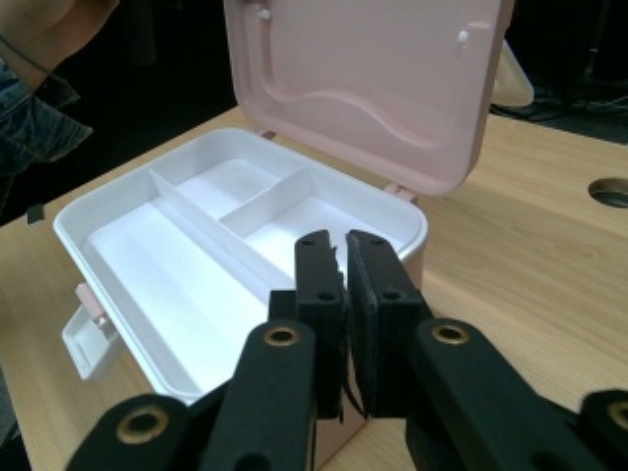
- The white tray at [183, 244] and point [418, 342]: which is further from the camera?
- the white tray at [183, 244]
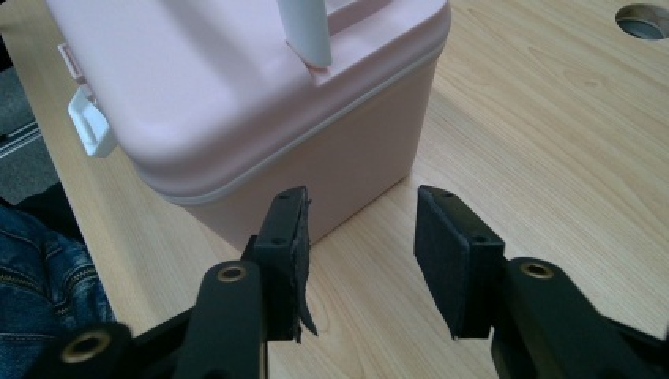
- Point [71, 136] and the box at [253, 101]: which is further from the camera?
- point [71, 136]
